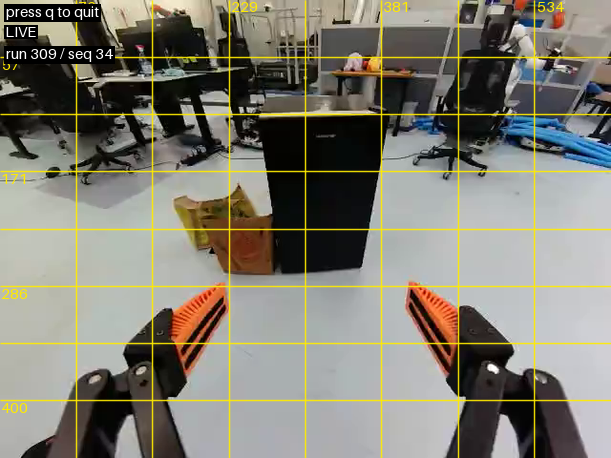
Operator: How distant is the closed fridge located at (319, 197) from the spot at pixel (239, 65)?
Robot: approximately 2.52 m
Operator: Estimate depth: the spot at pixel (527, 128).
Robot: approximately 2.67 m
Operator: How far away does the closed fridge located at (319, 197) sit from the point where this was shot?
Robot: approximately 0.95 m
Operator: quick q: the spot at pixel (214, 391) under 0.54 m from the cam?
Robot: no
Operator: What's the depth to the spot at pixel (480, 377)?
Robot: approximately 0.10 m
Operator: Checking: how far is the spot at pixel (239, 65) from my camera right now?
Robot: approximately 2.51 m
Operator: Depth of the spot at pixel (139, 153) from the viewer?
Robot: approximately 2.65 m
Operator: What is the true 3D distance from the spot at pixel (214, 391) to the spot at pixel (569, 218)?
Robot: approximately 2.44 m
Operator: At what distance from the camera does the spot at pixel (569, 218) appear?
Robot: approximately 1.59 m
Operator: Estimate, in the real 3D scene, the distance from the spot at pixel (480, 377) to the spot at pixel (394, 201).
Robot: approximately 1.80 m
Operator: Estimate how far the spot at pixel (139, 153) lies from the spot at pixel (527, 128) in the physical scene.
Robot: approximately 4.64 m
